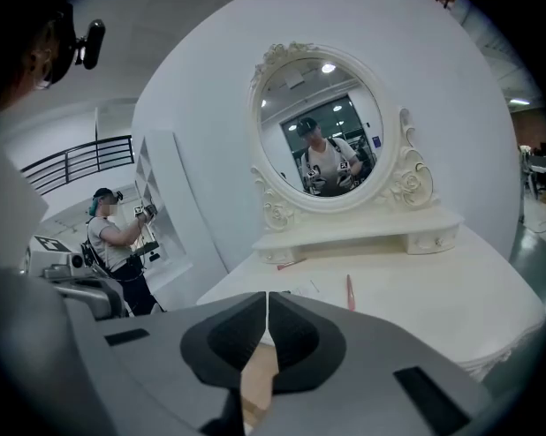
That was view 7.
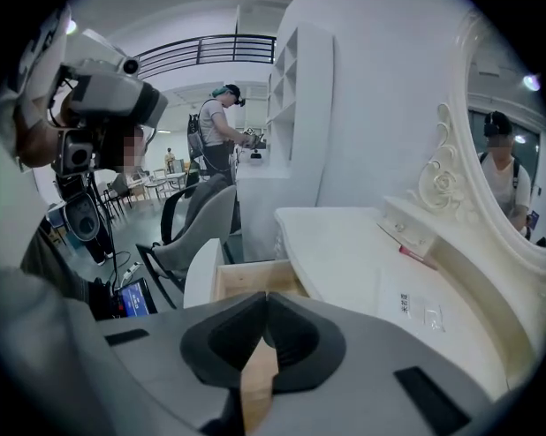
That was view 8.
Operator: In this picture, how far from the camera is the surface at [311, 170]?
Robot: Around 89.7 centimeters.
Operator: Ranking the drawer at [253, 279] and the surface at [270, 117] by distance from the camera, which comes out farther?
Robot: The surface at [270, 117].
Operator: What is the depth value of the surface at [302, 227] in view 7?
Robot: Around 55.2 centimeters.
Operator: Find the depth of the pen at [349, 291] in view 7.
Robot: Around 27.5 centimeters.
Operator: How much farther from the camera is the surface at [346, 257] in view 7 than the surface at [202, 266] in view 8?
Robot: 17.4 centimeters.
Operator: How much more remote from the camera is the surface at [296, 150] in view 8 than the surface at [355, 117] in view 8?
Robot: Around 25.7 centimeters.
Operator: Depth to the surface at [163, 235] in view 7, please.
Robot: Around 123.4 centimeters.
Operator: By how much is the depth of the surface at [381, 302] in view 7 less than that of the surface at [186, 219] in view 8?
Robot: 19.6 centimeters.
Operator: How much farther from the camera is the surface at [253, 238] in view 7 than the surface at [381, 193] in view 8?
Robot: 32.1 centimeters.
